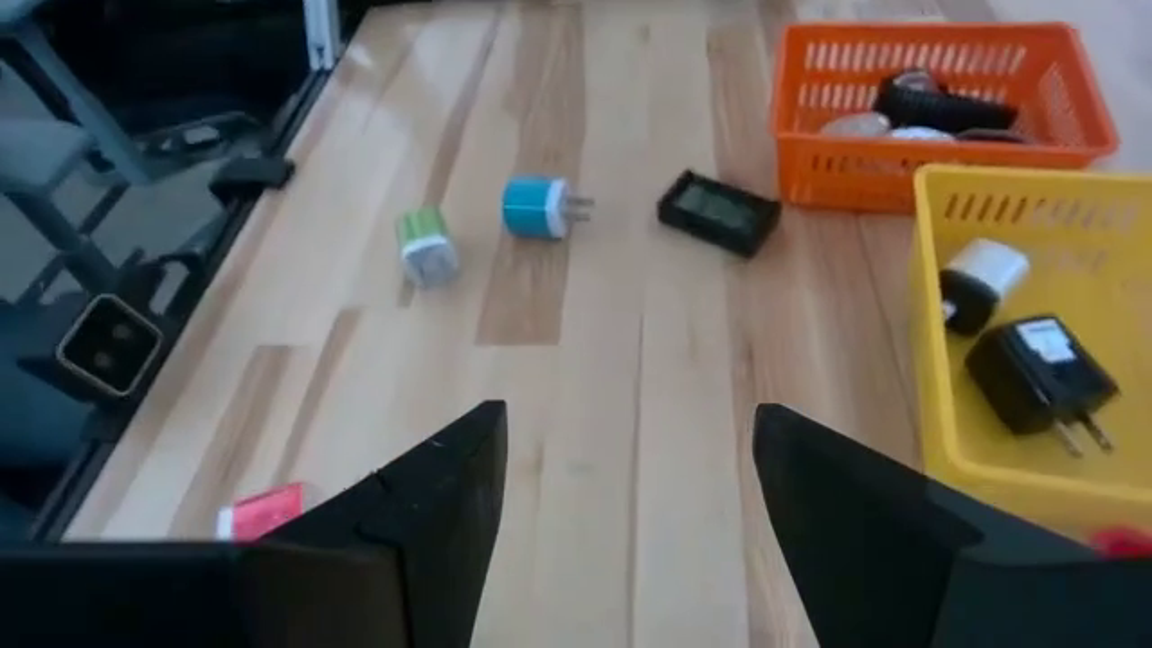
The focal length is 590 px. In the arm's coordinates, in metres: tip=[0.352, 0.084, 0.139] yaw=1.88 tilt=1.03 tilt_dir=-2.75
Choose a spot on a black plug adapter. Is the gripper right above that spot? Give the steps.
Black plug adapter: pixel (1041, 378)
Going straight down, the gripper lands at: (657, 611)
Error right in the image ≈ 0.155 m
Error up in the image ≈ 0.071 m
Image right, in the arm's axes = (cos(yaw), sin(yaw)) = (cos(1.88), sin(1.88)) = (-0.304, 0.953)
Image up, in the arm's axes = (-sin(yaw), cos(yaw)) = (-0.953, -0.304)
Move = error right · image right + error up · image up = 0.155 · (-0.304, 0.953) + 0.071 · (-0.953, -0.304) = (-0.115, 0.126) m
Target = tip + move = (0.352, 0.084) + (-0.115, 0.126) = (0.237, 0.210) m
Length of the move = √((-0.115)² + 0.126²) = 0.171 m
Lined up (within 0.02 m)? 0.171 ≥ 0.02, so no
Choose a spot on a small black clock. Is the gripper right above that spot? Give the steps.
Small black clock: pixel (713, 209)
Going straight down, the gripper lands at: (657, 611)
Error right in the image ≈ 0.049 m
Error up in the image ≈ 0.207 m
Image right, in the arm's axes = (cos(yaw), sin(yaw)) = (cos(1.88), sin(1.88)) = (-0.304, 0.953)
Image up, in the arm's axes = (-sin(yaw), cos(yaw)) = (-0.953, -0.304)
Move = error right · image right + error up · image up = 0.049 · (-0.304, 0.953) + 0.207 · (-0.953, -0.304) = (-0.212, -0.016) m
Target = tip + move = (0.352, 0.084) + (-0.212, -0.016) = (0.140, 0.068) m
Length of the move = √((-0.212)² + (-0.016)²) = 0.213 m
Lined up (within 0.02 m)? 0.213 ≥ 0.02, so no
